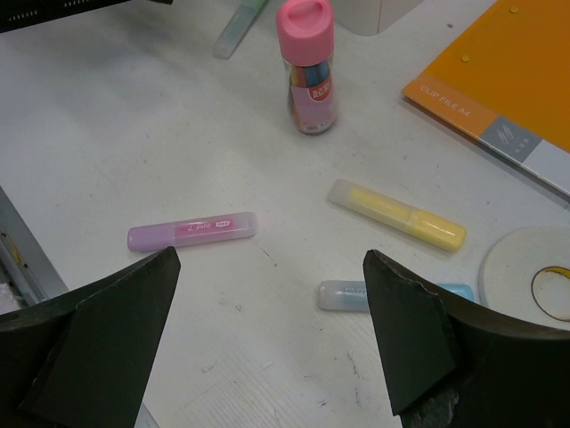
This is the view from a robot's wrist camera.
Distance between the pink highlighter at [191, 233] and the yellow highlighter at [396, 214] please
=> They're about 7.1 inches apart.
From where the camera sits, does the pink highlighter at [191, 233] lie nearer than the pink-capped tube at [307, 67]? Write 1 for yes and 0 for no.
=> 0
Need depth of the orange notebook at [508, 71] from the camera.
=> The camera is 13.3 inches from the orange notebook at [508, 71].
does the camera sit more than 24 inches from the blue highlighter at [356, 294]
Write 1 for yes and 0 for no.
=> 0
What distance is the white tape roll at [530, 275] from the camera at?
=> Its depth is about 10.6 inches.
From this vantage point, how far off is the yellow highlighter at [396, 214]?
=> That's 11.6 inches.
Compute the depth of the surface at [136, 152] in camera coordinates.
=> That's 14.9 inches.
what depth is the surface at [445, 150] at
=> Close to 12.9 inches.
